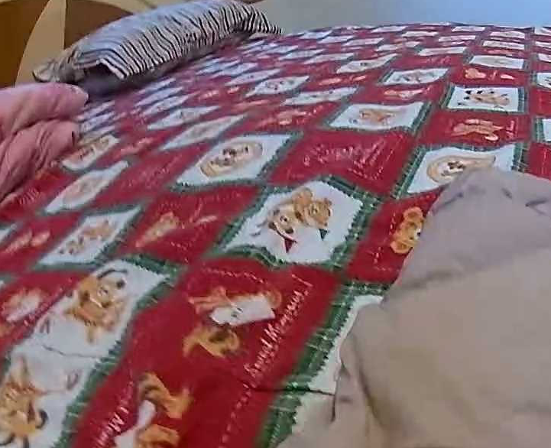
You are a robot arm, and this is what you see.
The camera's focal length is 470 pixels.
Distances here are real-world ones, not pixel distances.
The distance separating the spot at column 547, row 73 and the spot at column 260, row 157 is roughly 41 centimeters.
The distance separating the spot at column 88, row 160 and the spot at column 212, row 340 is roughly 43 centimeters.
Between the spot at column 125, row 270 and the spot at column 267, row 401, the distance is 15 centimeters.
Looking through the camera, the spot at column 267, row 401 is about 17 centimeters away.
